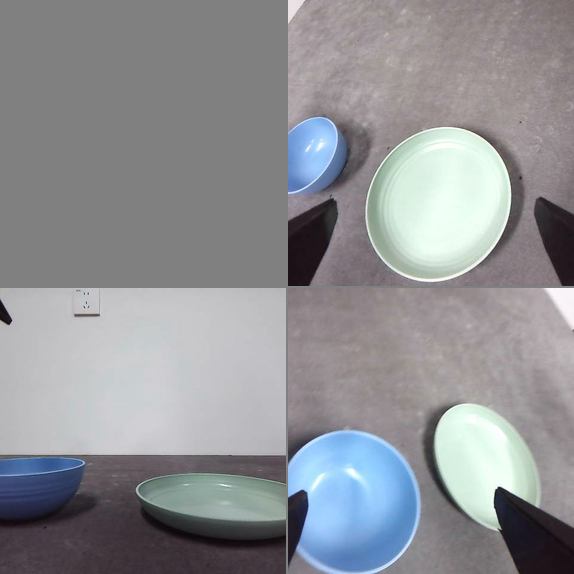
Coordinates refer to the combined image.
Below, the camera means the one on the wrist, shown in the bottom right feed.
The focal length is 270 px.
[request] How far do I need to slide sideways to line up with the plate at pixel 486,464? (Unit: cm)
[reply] right 13.2 centimeters
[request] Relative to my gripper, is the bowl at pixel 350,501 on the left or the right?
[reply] left
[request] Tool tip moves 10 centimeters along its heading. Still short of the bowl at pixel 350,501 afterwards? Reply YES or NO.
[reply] YES
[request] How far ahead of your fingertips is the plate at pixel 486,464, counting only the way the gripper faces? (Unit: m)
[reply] 0.277 meters
